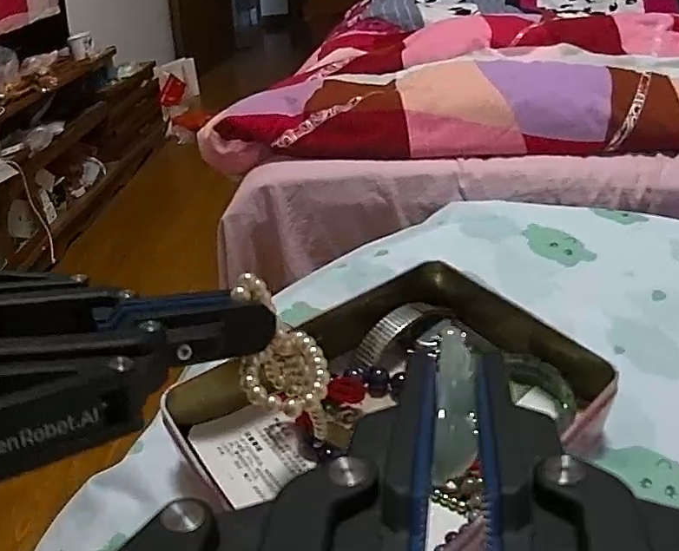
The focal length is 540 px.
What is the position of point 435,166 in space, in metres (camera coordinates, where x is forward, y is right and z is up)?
(0.905, 0.165, 0.191)

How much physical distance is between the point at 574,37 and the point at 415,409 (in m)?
1.246

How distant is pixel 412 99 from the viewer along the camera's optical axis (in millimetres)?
933

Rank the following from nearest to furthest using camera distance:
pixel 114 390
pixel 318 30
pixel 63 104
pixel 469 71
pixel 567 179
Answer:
pixel 114 390
pixel 567 179
pixel 469 71
pixel 63 104
pixel 318 30

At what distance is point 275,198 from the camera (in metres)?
0.942

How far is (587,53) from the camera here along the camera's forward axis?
1.045 metres

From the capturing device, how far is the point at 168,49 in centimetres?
312.2

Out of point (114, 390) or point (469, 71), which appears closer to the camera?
point (114, 390)

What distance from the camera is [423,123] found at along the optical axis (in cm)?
91.2

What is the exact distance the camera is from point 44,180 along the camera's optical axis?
1636 millimetres

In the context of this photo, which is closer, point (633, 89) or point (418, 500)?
point (418, 500)

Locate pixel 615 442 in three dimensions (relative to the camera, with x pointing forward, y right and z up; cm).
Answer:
(26.4, 15.2, -9.9)

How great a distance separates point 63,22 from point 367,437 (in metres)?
2.389

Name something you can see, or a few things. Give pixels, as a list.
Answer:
- pearl necklace (283, 362)

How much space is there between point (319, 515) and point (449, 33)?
1.229 m

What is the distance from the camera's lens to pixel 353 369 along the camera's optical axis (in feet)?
1.048

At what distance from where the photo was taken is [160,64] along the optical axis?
306.8 centimetres
